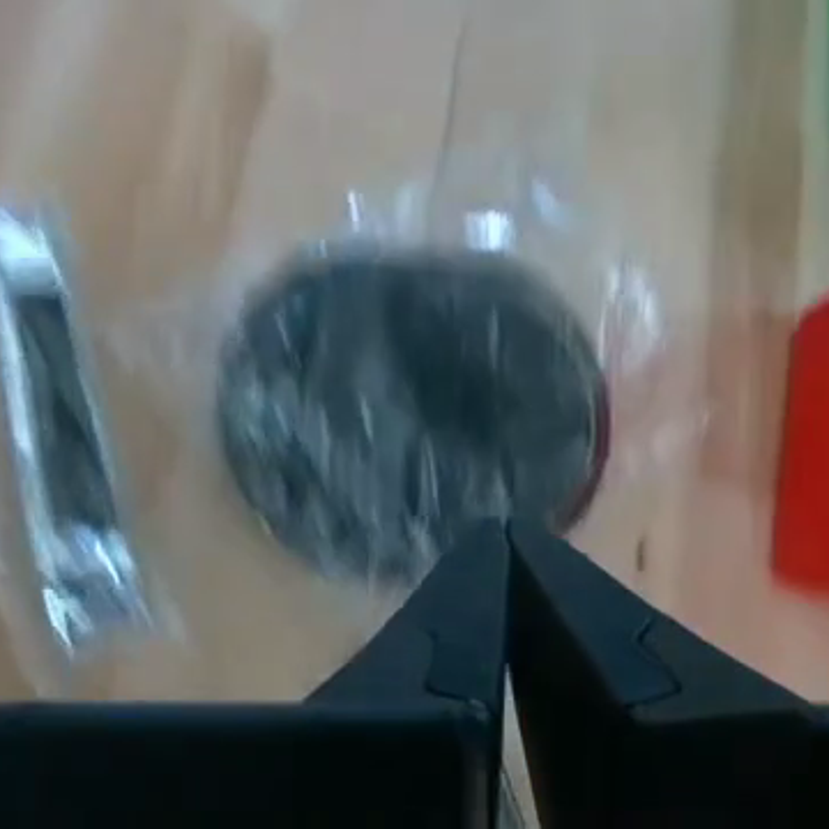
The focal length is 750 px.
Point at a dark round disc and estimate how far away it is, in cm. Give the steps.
Location: (411, 404)
Edges: (412, 252), (412, 579)
Span in the image = 579 - 252 = 327 px
Real span ≈ 7.6 cm
Distance = focal length × real span / span in the image = 750 × 7.6 / 327 = 17.4 cm
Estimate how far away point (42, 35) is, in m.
0.15
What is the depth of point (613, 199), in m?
0.21
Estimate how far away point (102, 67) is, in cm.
15.1
